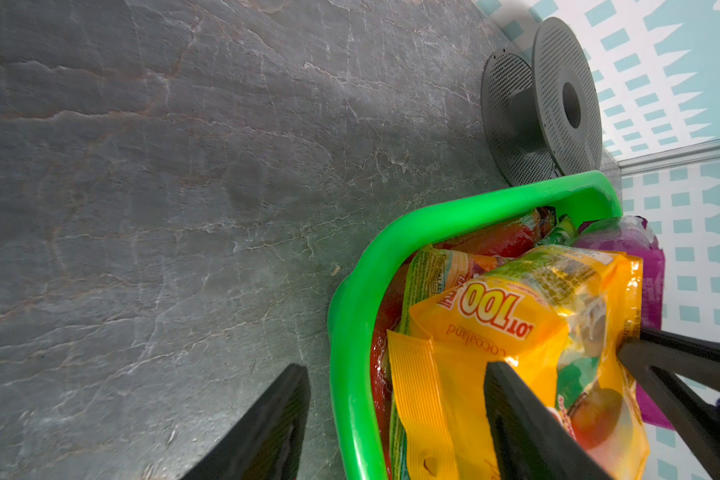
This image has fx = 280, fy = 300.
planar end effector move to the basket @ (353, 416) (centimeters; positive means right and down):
-2, 3
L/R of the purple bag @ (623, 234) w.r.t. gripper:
right
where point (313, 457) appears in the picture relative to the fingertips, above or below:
below
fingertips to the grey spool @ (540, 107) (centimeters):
30
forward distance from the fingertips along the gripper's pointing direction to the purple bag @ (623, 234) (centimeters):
14
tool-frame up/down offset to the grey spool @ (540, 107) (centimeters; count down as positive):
-6
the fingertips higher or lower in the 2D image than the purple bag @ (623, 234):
lower
